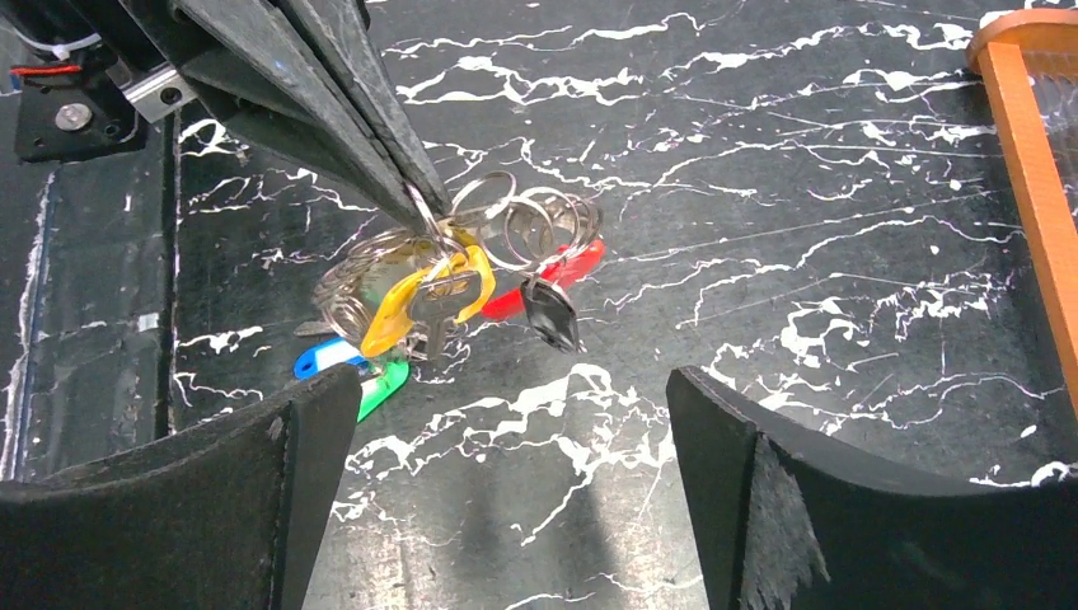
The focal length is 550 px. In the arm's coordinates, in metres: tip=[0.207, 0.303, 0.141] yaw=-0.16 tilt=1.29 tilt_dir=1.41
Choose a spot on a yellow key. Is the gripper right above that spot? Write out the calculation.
Yellow key: pixel (390, 324)
Spot straight below the gripper: (520, 453)
Error right in the image ≈ -0.036 m
Error up in the image ≈ 0.018 m
Image right, in the arm's axes = (cos(yaw), sin(yaw)) = (cos(-0.16), sin(-0.16)) = (0.987, -0.159)
Image up, in the arm's axes = (-sin(yaw), cos(yaw)) = (0.159, 0.987)
Move = error right * image right + error up * image up = -0.036 * (0.987, -0.159) + 0.018 * (0.159, 0.987) = (-0.033, 0.023) m
Goal = tip + move = (0.207, 0.303) + (-0.033, 0.023) = (0.174, 0.326) m
Distance to move = sqrt((-0.033)^2 + 0.023^2) = 0.040 m
Lined up (within 0.02 m)? 0.040 >= 0.02, so no
